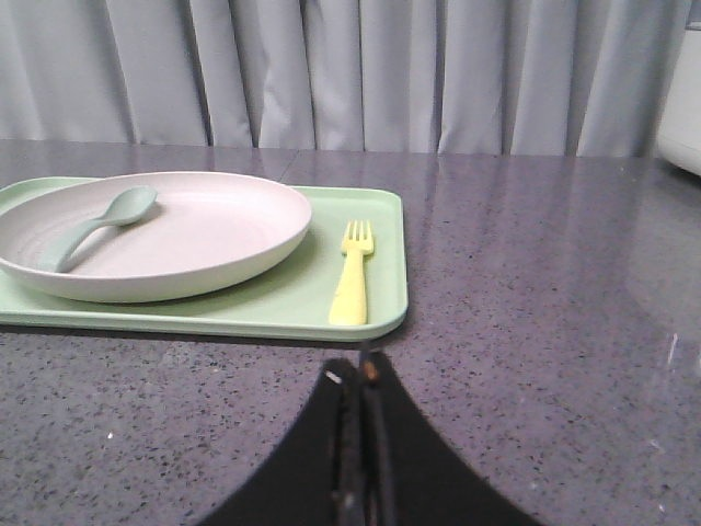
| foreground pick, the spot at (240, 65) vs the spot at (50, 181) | The spot at (50, 181) |
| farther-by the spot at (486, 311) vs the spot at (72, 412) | 8.9 cm |
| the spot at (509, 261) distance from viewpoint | 41.3 cm |
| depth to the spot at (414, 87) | 71.6 cm |
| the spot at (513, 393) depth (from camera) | 26.6 cm |
